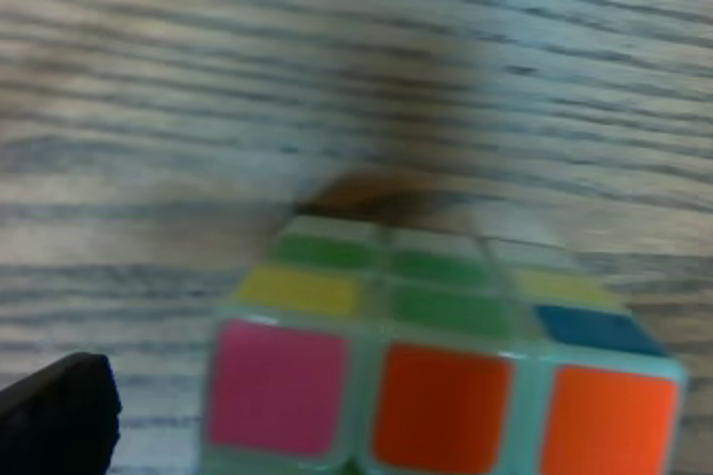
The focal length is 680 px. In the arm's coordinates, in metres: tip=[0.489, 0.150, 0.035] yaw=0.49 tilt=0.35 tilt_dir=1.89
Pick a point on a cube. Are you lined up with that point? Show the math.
Cube: at (447, 386)
Spot straight below the gripper: (423, 393)
Gap right in the image ≈ 0.002 m
Gap up in the image ≈ 0.008 m
Image right, in the arm's axes = (cos(yaw), sin(yaw)) = (cos(0.49), sin(0.49)) = (0.882, 0.471)
Image up, in the arm's axes = (-sin(yaw), cos(yaw)) = (-0.471, 0.882)
Move = gap right × image right + gap up × image up = 0.002 × (0.882, 0.471) + 0.008 × (-0.471, 0.882) = (-0.002, 0.008) m
Goal = tip + move = (0.489, 0.150) + (-0.002, 0.008) = (0.487, 0.158) m
Distance to move = √((-0.002)² + 0.008²) = 0.008 m
Lined up (within 0.02 m)? 0.008 < 0.02, so yes
